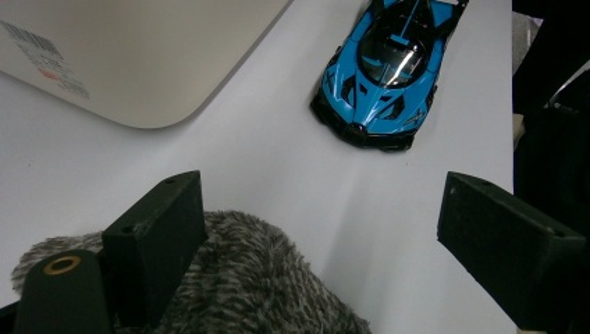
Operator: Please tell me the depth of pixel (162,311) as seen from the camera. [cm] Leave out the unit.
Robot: 6.9
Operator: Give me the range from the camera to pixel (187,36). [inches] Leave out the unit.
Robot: 5.1
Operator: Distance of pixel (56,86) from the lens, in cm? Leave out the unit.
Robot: 14.8
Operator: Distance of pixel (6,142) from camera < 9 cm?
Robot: nope
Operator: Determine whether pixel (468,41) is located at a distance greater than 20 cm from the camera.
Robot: yep
